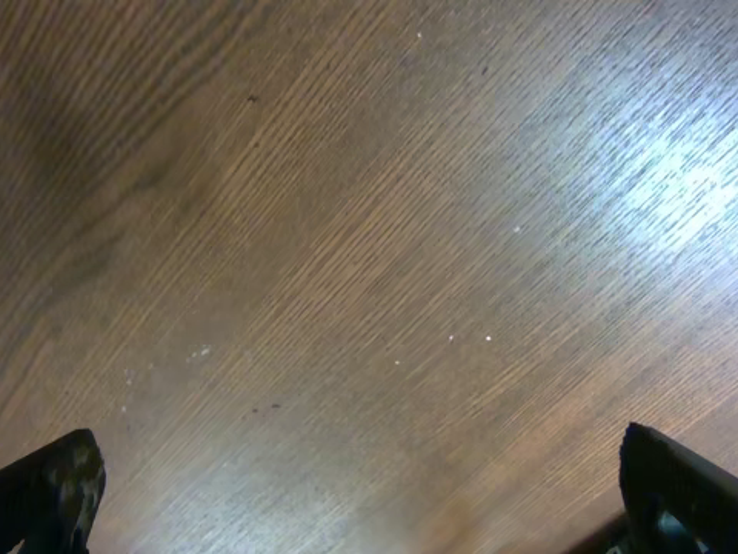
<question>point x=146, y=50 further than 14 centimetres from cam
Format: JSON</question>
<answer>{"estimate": true}</answer>
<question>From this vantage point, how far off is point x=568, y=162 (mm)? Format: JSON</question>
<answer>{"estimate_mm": 209}</answer>
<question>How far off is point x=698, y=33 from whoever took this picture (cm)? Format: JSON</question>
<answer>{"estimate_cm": 19.3}</answer>
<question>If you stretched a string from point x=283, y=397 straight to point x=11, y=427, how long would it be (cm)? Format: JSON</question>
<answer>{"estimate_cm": 14.2}</answer>
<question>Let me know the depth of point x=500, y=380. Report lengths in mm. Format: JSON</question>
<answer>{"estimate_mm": 253}</answer>
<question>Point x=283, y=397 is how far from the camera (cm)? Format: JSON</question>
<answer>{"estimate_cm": 24.8}</answer>
